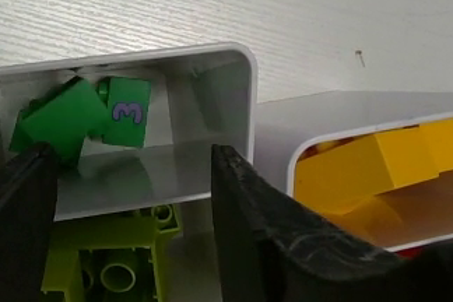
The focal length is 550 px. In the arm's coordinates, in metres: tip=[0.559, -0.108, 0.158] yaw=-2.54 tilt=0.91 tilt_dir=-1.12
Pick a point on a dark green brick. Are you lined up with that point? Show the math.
Dark green brick: at (58, 123)
Where the gripper would land if lowered vertically: (98, 134)
Error right in the image ≈ -0.019 m
Error up in the image ≈ 0.006 m
Image right, in the arm's axes = (cos(yaw), sin(yaw)) = (cos(-2.54), sin(-2.54)) = (-0.824, -0.566)
Image up, in the arm's axes = (-sin(yaw), cos(yaw)) = (0.566, -0.824)
Move = error right · image right + error up · image up = -0.019 · (-0.824, -0.566) + 0.006 · (0.566, -0.824) = (0.019, 0.006) m
Target = tip + move = (0.559, -0.108) + (0.019, 0.006) = (0.578, -0.102) m
Length of the move = √(0.019² + 0.006²) = 0.01992 m
Lined up (within 0.02 m)? 0.01992 < 0.02, so yes
